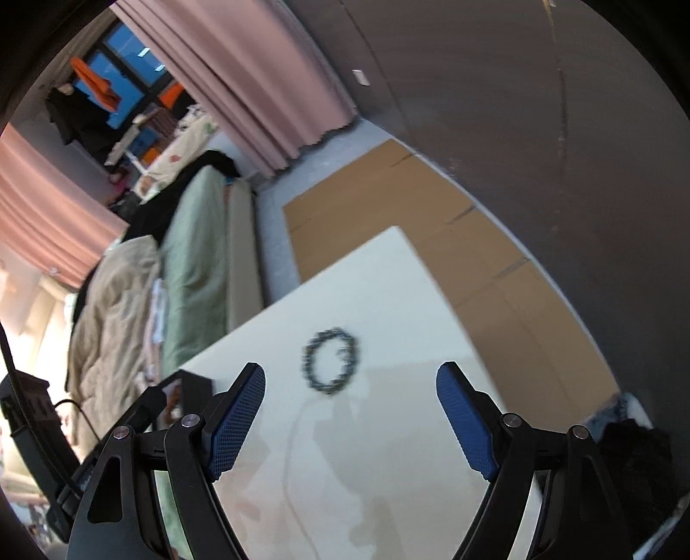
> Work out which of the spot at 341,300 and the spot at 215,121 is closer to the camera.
the spot at 341,300
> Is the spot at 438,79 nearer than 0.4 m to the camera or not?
nope
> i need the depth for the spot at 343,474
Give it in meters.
0.202 m
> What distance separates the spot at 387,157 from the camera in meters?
1.115 m
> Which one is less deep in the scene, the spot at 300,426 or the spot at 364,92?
the spot at 300,426
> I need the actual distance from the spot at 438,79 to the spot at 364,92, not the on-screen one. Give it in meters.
0.747 m
